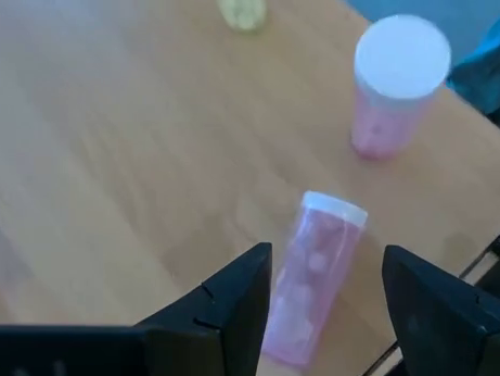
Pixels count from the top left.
Length of the pink bottle at (315, 273) (longest side), in millimetres?
70

Measure the width of the pink bottle at (315, 273) from the image. [millimetres]
26

